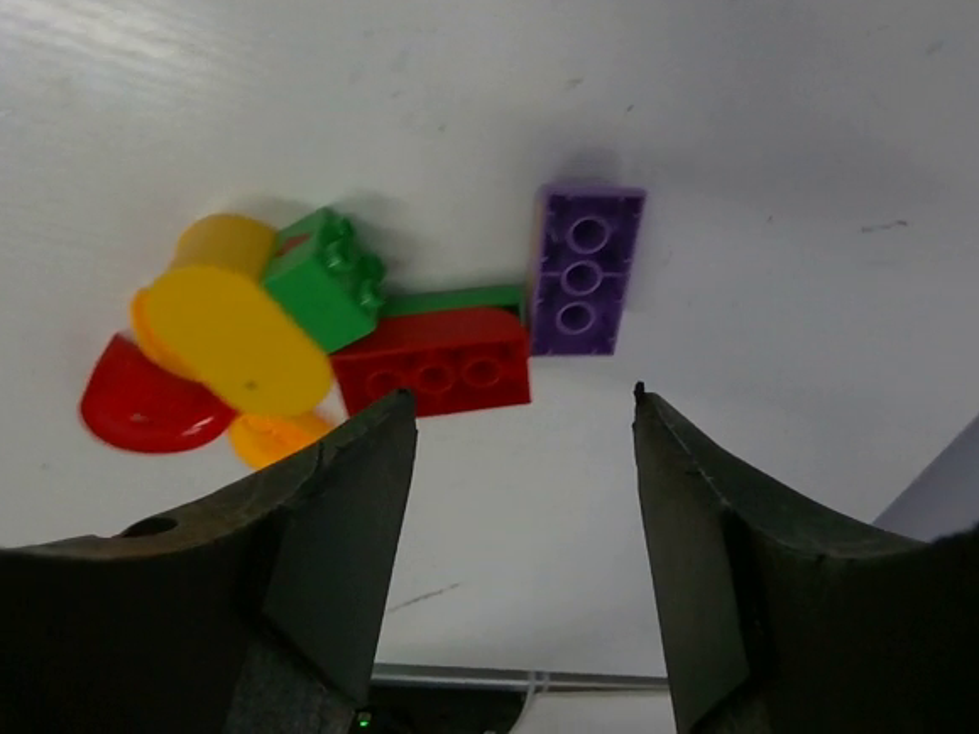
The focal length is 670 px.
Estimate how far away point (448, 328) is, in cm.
22.0
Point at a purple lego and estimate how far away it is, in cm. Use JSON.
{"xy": [590, 219], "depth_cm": 20.6}
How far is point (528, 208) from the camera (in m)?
0.225
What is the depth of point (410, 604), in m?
0.355
